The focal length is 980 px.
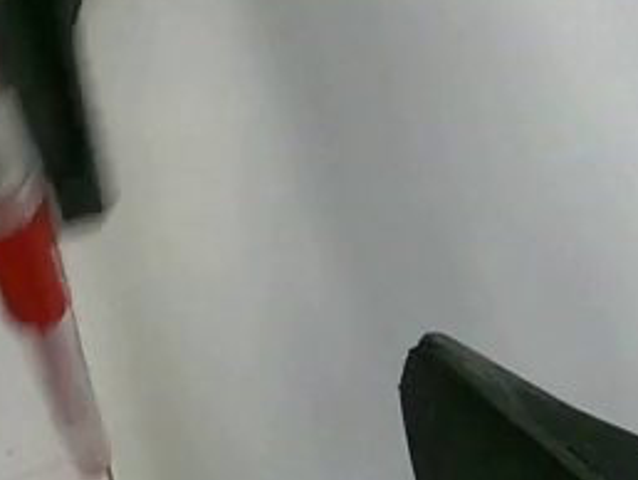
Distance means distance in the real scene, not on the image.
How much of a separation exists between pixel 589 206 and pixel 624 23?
8.6 centimetres

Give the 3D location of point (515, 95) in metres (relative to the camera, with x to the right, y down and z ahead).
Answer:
(0.090, -0.068, 0.473)

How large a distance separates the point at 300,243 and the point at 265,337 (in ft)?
0.164

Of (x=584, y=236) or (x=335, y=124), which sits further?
(x=335, y=124)

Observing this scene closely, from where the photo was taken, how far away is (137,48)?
559 mm

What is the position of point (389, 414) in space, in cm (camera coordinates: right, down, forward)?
(3.1, 8.0, 45.9)

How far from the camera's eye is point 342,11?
1.695 ft

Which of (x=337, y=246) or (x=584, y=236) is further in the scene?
(x=337, y=246)

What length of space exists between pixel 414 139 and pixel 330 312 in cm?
9.3

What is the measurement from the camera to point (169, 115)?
1.774ft

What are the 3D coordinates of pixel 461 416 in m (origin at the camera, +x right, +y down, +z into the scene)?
(0.017, 0.022, 0.128)

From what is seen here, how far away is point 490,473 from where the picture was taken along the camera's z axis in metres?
0.117

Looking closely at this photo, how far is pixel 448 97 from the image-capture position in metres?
0.484

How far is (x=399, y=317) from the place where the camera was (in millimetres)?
467

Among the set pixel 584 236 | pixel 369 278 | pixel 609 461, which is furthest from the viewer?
pixel 369 278

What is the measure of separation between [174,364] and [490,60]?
0.218m

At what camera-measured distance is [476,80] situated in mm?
482

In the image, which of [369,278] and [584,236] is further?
[369,278]

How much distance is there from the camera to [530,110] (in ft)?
1.539

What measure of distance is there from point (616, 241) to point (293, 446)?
172mm

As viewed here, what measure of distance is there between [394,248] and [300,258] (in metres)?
0.048

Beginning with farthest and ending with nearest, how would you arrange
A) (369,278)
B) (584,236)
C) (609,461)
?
(369,278)
(584,236)
(609,461)

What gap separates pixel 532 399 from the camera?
0.120m
